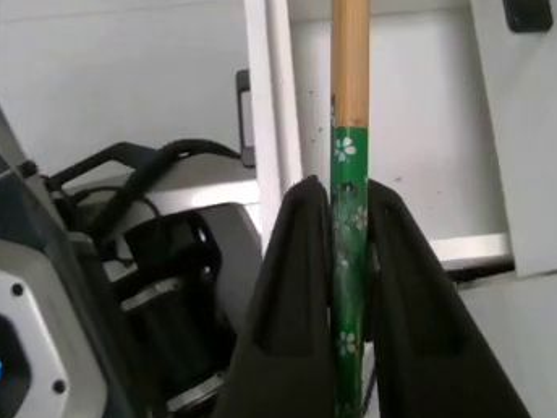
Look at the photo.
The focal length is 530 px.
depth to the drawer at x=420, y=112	591mm
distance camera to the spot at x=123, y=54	1101mm
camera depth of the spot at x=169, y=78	1076mm
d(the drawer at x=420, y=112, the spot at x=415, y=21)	111mm
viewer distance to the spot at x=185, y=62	1079mm
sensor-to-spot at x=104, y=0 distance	1134mm
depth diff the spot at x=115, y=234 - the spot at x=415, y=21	151mm
